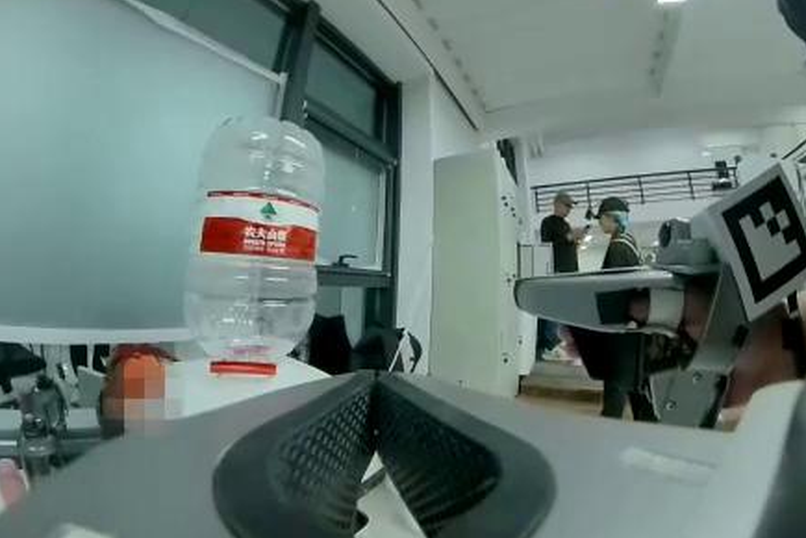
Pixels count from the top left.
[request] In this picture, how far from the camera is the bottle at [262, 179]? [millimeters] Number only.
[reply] 417
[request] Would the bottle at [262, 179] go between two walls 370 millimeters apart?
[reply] yes
